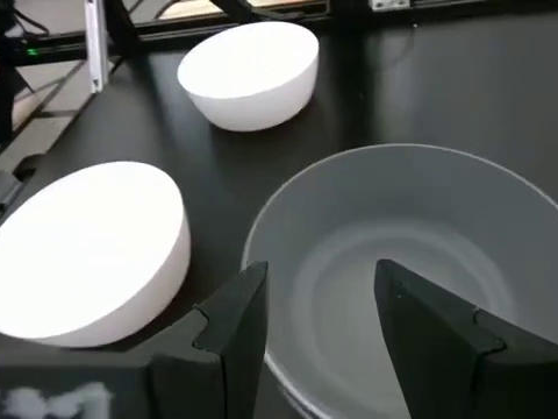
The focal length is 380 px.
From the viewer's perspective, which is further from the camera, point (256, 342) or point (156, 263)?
point (156, 263)

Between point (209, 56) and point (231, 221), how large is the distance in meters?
0.222

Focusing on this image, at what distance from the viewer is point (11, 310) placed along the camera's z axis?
0.256m

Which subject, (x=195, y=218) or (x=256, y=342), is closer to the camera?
(x=256, y=342)

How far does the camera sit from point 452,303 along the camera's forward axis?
7.6 cm

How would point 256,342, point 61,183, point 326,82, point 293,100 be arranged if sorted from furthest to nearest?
point 326,82 → point 293,100 → point 61,183 → point 256,342

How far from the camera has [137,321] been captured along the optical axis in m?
0.269

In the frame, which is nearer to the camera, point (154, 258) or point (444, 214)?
point (444, 214)

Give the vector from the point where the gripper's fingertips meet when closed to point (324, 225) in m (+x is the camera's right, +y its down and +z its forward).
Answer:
(0.017, -0.009, 0.128)

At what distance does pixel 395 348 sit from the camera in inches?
3.52

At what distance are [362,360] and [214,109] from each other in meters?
0.282

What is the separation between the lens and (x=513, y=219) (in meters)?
0.195

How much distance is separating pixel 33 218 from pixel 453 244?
12.70 inches

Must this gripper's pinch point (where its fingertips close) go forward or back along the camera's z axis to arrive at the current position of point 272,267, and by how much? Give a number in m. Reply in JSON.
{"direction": "forward", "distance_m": 0.101}

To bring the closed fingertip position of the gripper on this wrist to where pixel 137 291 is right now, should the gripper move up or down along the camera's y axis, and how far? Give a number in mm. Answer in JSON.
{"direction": "down", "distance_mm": 34}

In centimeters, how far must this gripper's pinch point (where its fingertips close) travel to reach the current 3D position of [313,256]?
12.9

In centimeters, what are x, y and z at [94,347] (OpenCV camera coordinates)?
(-13.7, 10.3, 28.0)

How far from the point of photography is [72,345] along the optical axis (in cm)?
25.1

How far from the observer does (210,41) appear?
44.8cm

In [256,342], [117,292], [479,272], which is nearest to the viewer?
[256,342]

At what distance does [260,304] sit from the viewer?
0.087m

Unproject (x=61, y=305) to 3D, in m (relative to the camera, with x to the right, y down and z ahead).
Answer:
(-0.145, 0.064, 0.250)

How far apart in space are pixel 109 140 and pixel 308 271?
343 millimetres

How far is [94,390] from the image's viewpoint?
35mm

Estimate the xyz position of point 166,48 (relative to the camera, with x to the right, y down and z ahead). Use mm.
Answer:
(-176, -253, 592)

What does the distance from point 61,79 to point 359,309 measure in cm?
293.0

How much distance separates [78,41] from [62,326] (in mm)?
596
